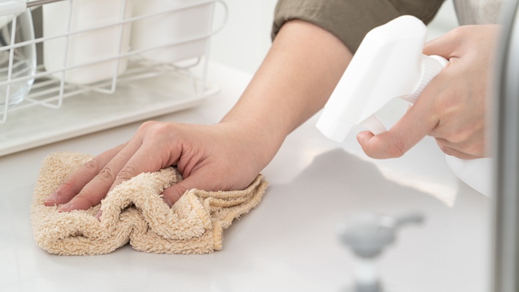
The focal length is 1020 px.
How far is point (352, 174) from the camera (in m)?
0.95
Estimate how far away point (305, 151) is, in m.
1.00
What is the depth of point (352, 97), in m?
0.72
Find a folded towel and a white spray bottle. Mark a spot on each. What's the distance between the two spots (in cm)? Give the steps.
Folded towel: at (136, 215), depth ≈ 81.1 cm
White spray bottle: at (388, 82), depth ≈ 71.8 cm
Gap across the image ≈ 21.4 cm
Depth gap = 81.1 − 71.8 = 9.3 cm
Total distance = √(gap across the image² + depth gap²) = √(21.4² + 9.3²) = 23.3 cm
